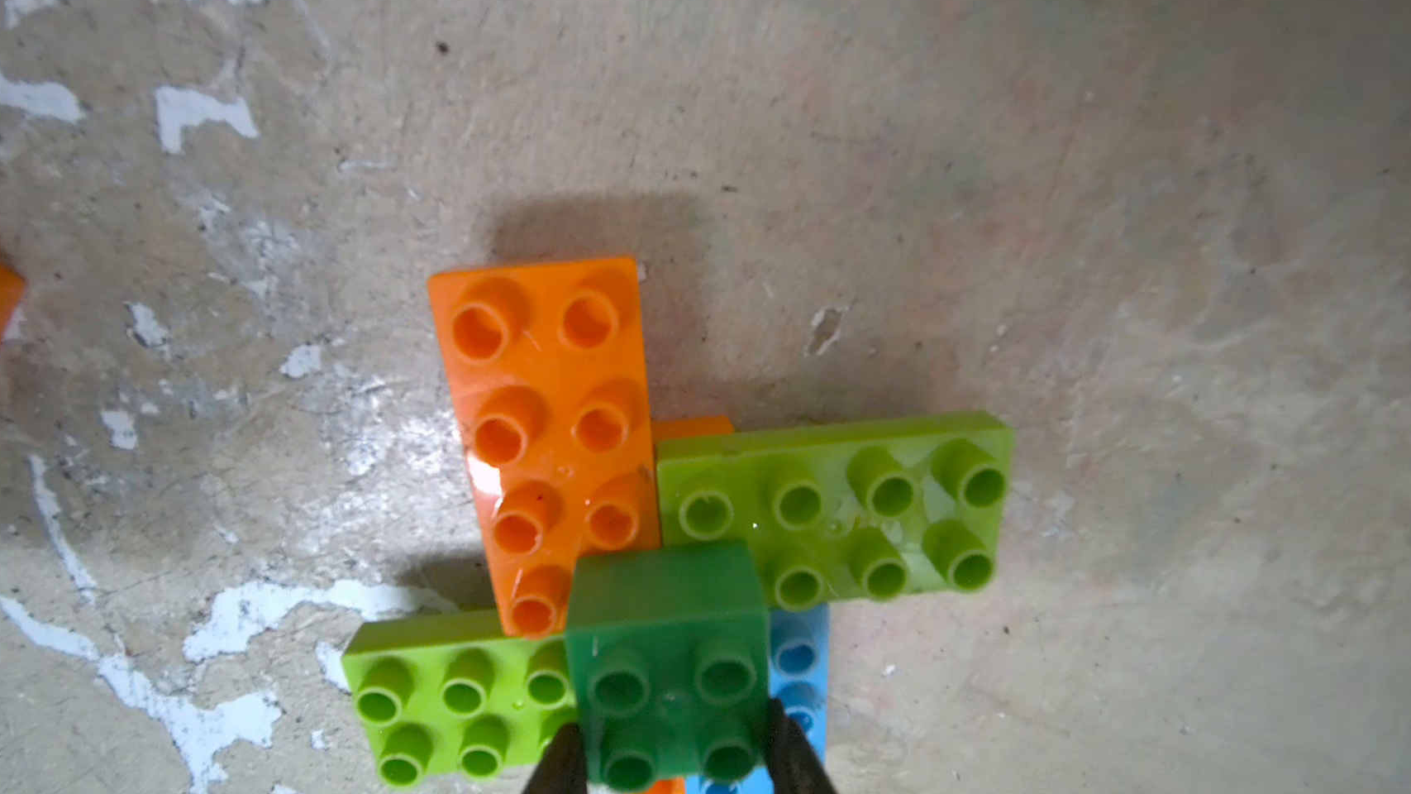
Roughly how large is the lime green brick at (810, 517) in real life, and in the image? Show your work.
Actual size ≈ 6.0 cm
Endpoints: (661, 531), (1004, 499)
Size in the image = √((1004 - 661)² + (531 - 499)²) = 344 px
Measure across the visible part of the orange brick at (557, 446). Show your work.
Actual size ≈ 3.0 cm
Endpoints: (466, 458), (650, 434)
Size in the image = √((650 - 466)² + (458 - 434)²) = 186 px
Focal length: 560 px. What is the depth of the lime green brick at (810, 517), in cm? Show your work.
Distance from the camera = focal length · actual size / size in the image = 560 · 6.0 / 344 = 9.8 cm
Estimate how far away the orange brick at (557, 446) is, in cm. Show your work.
Distance from the camera = focal length · actual size / size in the image = 560 · 3.0 / 186 = 9.0 cm
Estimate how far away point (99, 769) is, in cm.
13.8
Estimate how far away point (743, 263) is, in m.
0.10
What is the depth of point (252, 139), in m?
0.09
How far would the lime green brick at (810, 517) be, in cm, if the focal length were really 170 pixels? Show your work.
Distance from the camera = focal length · actual size / size in the image = 170 · 6.0 / 344 = 3.0 cm
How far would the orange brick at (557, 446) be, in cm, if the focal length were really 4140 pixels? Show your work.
Distance from the camera = focal length · actual size / size in the image = 4140 · 3.0 / 186 = 66.8 cm
